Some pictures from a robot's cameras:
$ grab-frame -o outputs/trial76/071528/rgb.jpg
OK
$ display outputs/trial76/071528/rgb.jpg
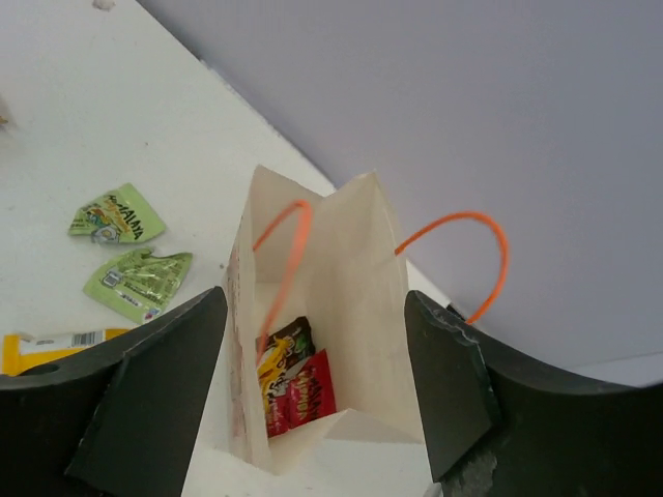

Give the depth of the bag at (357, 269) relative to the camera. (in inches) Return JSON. {"estimate_in": 14.9}
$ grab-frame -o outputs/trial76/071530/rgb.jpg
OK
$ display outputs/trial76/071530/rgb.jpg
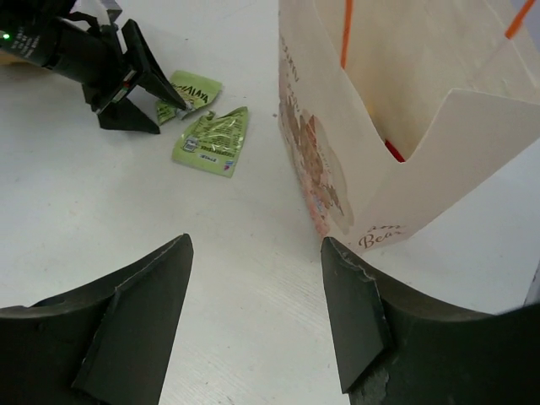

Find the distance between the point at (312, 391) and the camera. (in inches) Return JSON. {"estimate_in": 14.2}
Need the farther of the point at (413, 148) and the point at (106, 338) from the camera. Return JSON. {"estimate": "point at (413, 148)"}
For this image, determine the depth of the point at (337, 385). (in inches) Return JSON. {"estimate_in": 14.2}
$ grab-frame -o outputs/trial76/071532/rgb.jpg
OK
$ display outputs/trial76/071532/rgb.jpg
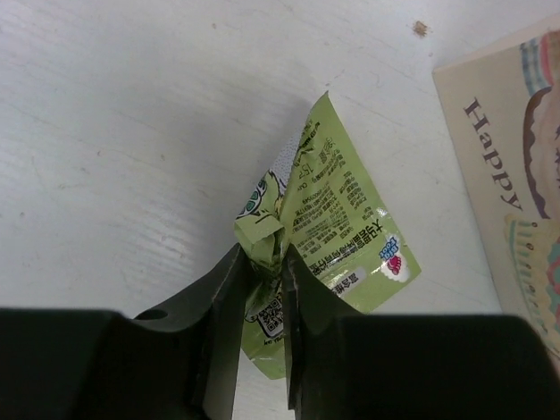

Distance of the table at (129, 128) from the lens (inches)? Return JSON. {"estimate_in": 5.5}
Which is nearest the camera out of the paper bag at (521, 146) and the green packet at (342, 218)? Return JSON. {"estimate": "paper bag"}
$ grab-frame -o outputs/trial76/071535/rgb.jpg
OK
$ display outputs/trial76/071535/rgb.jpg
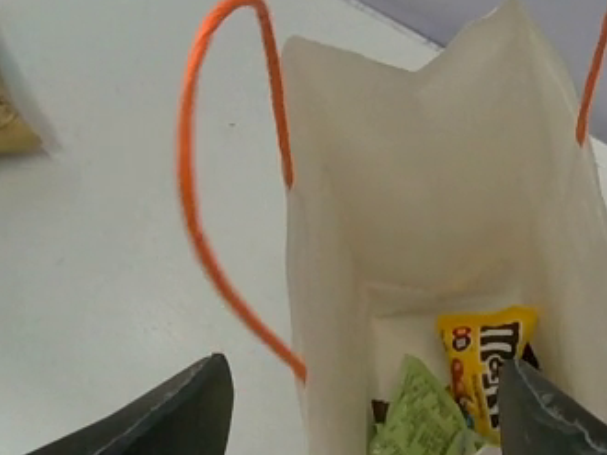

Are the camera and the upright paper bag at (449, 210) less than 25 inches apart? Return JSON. {"estimate": true}
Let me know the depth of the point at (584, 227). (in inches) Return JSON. {"estimate_in": 10.2}
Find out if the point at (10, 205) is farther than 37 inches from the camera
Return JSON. {"estimate": false}
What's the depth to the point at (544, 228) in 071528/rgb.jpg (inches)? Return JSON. {"estimate_in": 18.2}
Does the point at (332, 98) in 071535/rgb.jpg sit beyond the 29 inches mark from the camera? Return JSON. {"estimate": false}
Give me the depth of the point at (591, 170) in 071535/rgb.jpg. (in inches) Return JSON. {"estimate_in": 9.6}
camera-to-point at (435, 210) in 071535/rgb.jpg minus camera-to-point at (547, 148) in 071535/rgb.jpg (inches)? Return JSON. {"estimate_in": 3.2}
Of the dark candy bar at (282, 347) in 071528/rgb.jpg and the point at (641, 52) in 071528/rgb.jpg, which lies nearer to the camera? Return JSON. {"estimate": "point at (641, 52) in 071528/rgb.jpg"}
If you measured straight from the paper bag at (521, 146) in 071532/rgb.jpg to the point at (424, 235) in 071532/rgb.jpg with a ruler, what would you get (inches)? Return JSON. {"estimate_in": 2.3}
